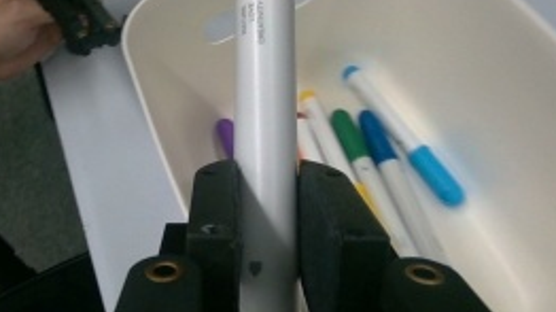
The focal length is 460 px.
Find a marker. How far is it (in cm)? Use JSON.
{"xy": [427, 166], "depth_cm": 31.8}
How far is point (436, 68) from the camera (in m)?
0.308
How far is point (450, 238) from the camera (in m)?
0.309
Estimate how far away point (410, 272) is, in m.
0.068
